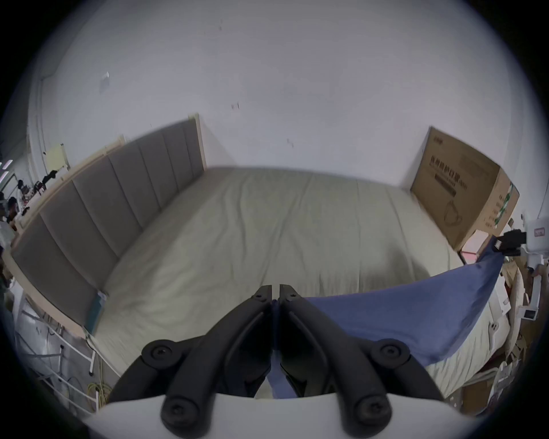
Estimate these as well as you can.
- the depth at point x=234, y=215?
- 62.5cm
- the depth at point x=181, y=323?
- 30.4cm
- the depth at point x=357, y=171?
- 92.0cm
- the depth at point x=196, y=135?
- 83.6cm
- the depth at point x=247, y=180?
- 85.2cm
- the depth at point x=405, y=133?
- 69.0cm
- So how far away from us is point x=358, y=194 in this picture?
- 78.1cm
